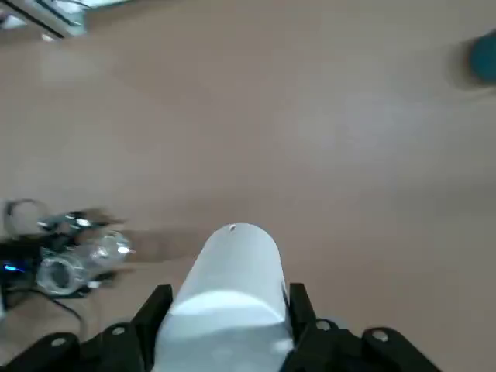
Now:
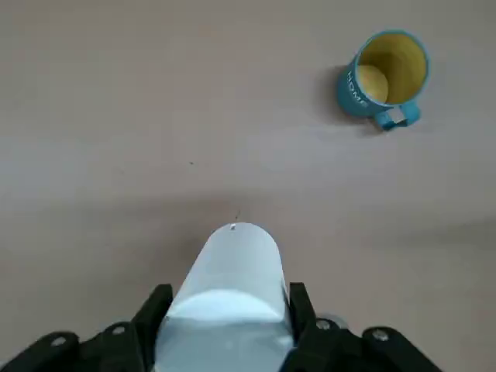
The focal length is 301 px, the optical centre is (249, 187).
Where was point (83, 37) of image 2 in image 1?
[247, 44]
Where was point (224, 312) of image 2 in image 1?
moved
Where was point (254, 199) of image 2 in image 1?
[401, 158]
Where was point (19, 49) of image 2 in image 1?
[196, 62]
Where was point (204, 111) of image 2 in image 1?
[354, 92]
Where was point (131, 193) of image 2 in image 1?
[300, 166]
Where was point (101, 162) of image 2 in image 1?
[273, 144]
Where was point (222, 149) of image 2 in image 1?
[371, 120]
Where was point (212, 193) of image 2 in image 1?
[367, 157]
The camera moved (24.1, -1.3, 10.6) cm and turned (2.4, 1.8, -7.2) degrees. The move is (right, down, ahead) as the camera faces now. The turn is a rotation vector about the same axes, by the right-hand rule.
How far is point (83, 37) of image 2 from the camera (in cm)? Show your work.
In image 1: (247, 44)
Lens distortion: small
With the camera's turn undone = (247, 44) rotated by (-2.4, -1.8, 7.2) degrees = (255, 59)
Disparity in x = 255 − 83 = 172 px
Pixels from centre = 255 − 249 = 6 px
Depth = (focal length × move right − pixels from centre × move ahead) / disparity = (301 × 24.1 − 6 × 10.6) / 172 = (7254.1 − 63.6) / 172 = 7190.5 / 172 = 41.8 cm
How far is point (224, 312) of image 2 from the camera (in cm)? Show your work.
In image 1: it moved, so can't triangulate
Depth by eye ≈ 10.9 cm
